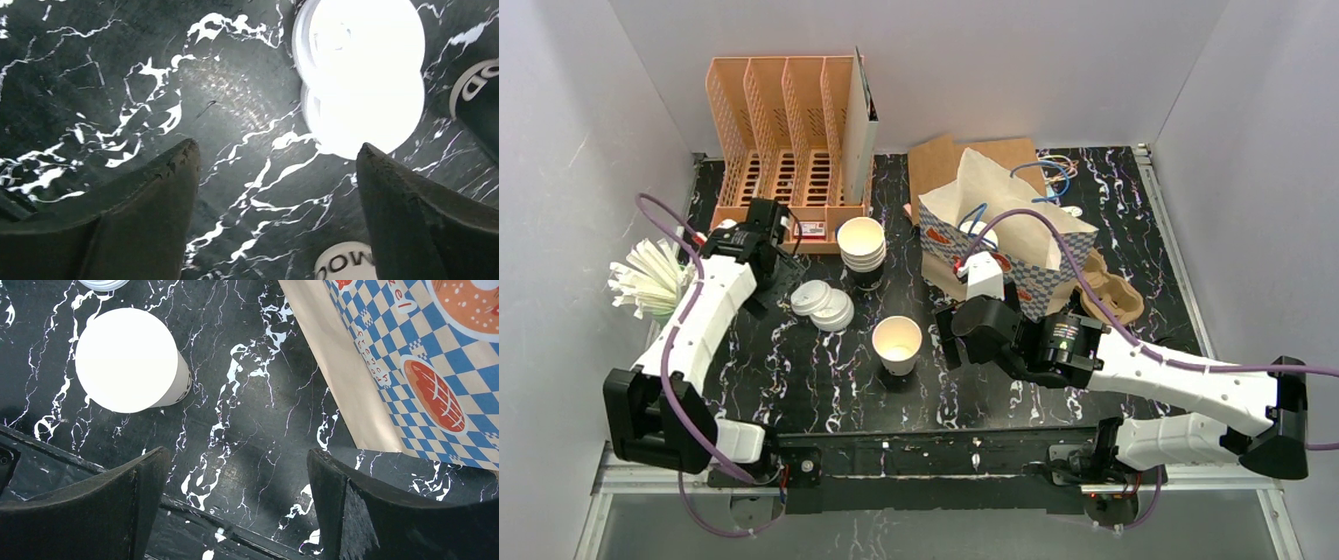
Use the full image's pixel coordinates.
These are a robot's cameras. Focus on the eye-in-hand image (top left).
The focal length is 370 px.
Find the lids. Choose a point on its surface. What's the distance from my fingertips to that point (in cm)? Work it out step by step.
Where the fingertips would meet: pixel (276, 150), depth ≈ 14.9 cm
Lids: pixel (358, 43), depth ≈ 23.5 cm
Forward = object depth - fingertip depth = 23.5 - 14.9 = 8.6 cm
Right of the fingertips ≈ 5.1 cm
Down from the fingertips ≈ -5.8 cm
Distance = sqrt(forward^2 + right^2 + down^2) = sqrt(8.6^2 + 5.1^2 + (-5.8)^2) = 11.6 cm
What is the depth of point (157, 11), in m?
0.245
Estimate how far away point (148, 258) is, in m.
0.091
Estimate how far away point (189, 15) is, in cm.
24.8
